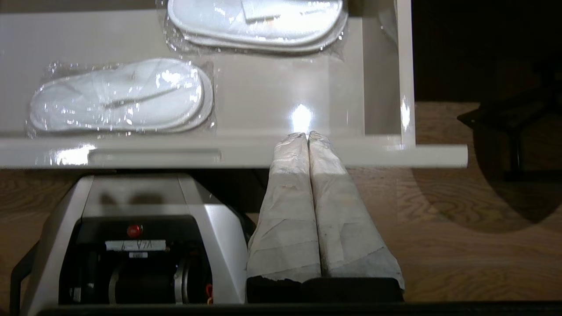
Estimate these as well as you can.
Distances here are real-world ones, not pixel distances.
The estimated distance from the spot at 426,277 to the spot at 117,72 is 89.7 cm.
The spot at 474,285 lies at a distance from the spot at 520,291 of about 13.1 cm.
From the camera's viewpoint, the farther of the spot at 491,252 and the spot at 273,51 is the spot at 491,252.
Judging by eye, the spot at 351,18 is 44.8 cm from the camera.
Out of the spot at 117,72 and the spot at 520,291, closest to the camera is the spot at 117,72.
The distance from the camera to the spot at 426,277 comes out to 80.7 cm.
